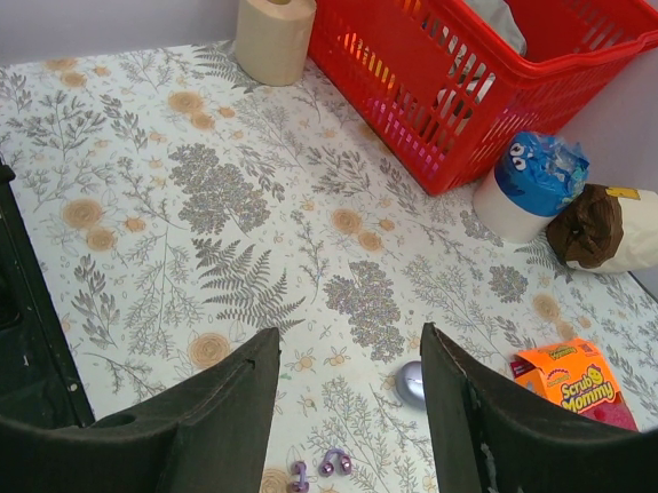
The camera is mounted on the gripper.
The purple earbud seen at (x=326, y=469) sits 12.5 inches from the gripper's fingertips.
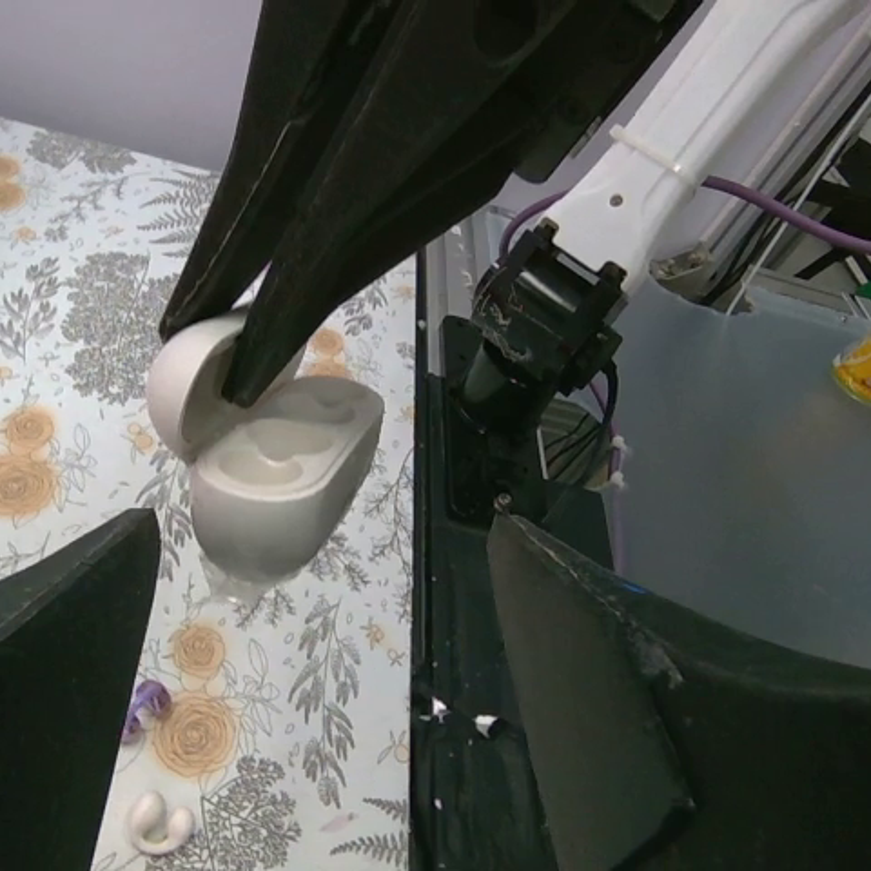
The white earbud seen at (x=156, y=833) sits 9.2 inches from the gripper's fingertips.
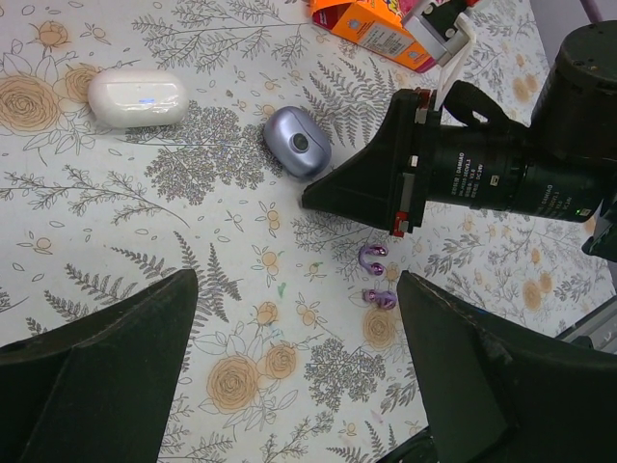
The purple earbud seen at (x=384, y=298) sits 8.7 inches from the gripper's fingertips.
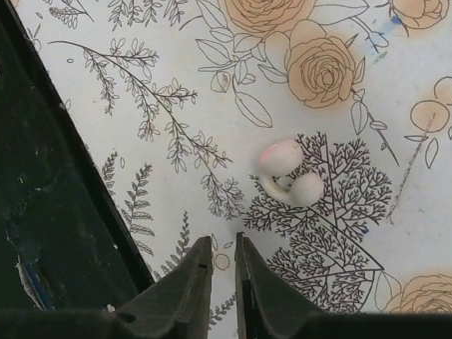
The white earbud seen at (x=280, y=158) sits 1.6 inches from the gripper's fingertips.
